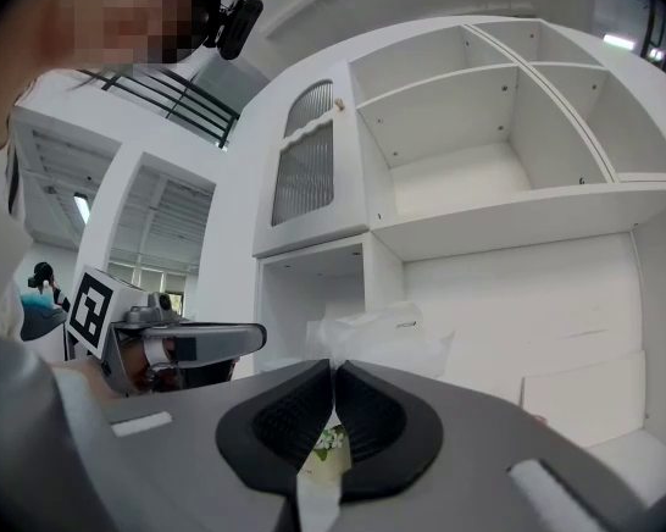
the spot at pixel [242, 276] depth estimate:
37.0 inches
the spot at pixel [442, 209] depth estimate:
9.0 inches
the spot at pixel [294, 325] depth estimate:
18.9 inches
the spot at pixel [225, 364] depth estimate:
6.3 inches
